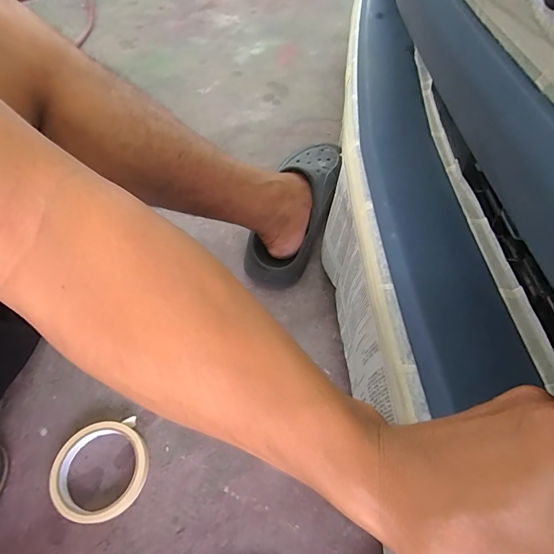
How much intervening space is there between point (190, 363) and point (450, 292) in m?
0.21

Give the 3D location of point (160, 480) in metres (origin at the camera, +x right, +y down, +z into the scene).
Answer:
(-0.126, 0.221, 0.402)

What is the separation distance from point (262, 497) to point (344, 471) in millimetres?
289

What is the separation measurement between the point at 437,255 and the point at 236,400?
0.717 feet

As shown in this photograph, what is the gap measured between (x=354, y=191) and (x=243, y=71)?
25.03 inches

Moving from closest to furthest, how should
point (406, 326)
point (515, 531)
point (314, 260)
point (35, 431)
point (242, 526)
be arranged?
point (515, 531) < point (406, 326) < point (242, 526) < point (35, 431) < point (314, 260)

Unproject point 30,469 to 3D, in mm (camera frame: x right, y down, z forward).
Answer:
(-266, 208, 405)

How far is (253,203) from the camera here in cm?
48.0

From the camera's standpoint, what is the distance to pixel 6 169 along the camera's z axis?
0.554 feet

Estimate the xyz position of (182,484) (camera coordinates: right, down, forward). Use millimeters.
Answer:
(-102, 225, 400)

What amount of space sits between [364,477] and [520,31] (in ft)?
0.66

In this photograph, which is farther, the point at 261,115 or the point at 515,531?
the point at 261,115

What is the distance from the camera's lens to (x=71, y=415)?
1.420ft

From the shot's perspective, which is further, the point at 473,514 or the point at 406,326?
the point at 406,326

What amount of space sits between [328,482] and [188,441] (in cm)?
30.6

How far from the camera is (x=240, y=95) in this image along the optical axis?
2.609 ft

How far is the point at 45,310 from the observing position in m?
0.18

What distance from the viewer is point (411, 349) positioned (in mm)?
277

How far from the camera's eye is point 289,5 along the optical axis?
1.04 metres

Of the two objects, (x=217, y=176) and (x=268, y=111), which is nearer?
(x=217, y=176)

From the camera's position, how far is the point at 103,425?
41.4 cm

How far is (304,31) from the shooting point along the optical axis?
0.95m

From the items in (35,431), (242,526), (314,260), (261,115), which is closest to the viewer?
(242,526)
